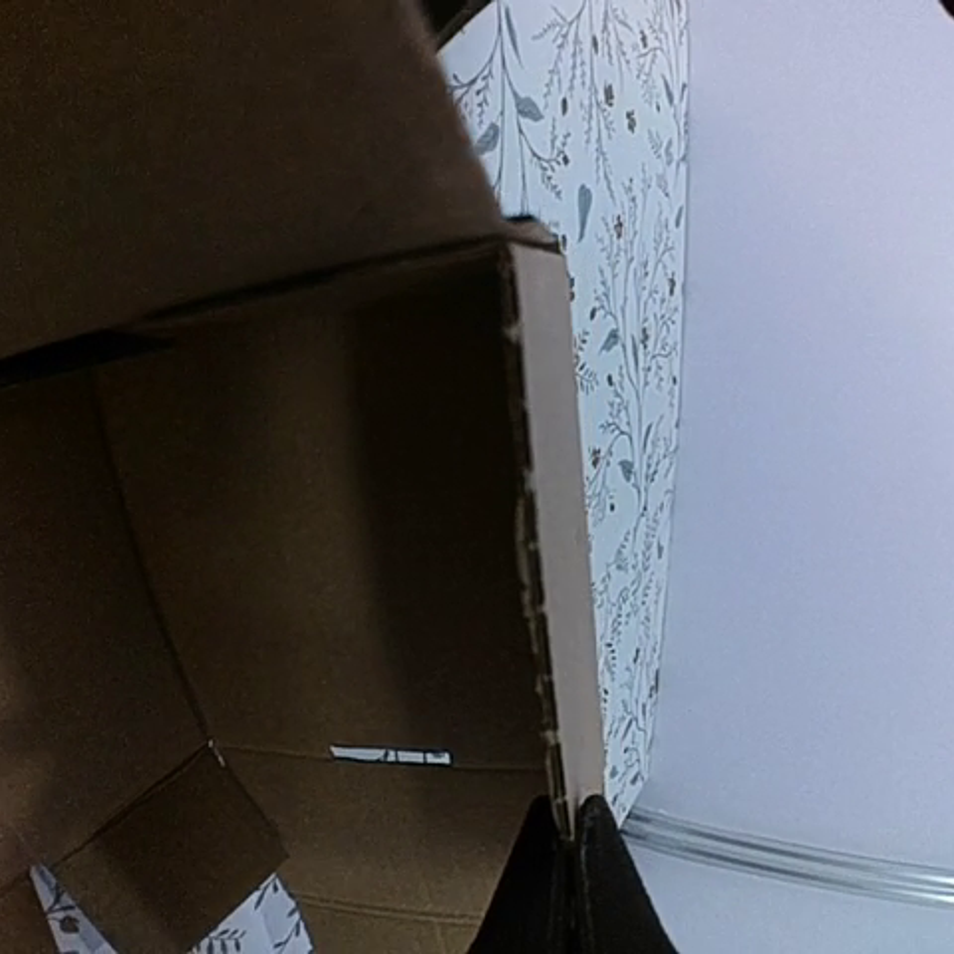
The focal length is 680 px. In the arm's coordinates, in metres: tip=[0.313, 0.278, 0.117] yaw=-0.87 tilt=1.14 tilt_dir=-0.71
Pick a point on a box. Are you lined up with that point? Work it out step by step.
Box: pixel (259, 581)
Going straight down, the gripper lands at: (135, 639)
Gap right in the image ~ 0.018 m
Gap up in the image ~ 0.018 m
Image right, in the arm's axes = (cos(yaw), sin(yaw)) = (cos(-0.87), sin(-0.87)) = (0.645, -0.764)
Image up, in the arm's axes = (-sin(yaw), cos(yaw)) = (0.764, 0.645)
Move = gap right * image right + gap up * image up = 0.018 * (0.645, -0.764) + 0.018 * (0.764, 0.645) = (0.025, -0.002) m
Target = tip + move = (0.313, 0.278) + (0.025, -0.002) = (0.338, 0.276) m
Distance to move = sqrt(0.025**2 + (-0.002)**2) = 0.025 m
Lined up (within 0.02 m)? 0.025 >= 0.02, so no
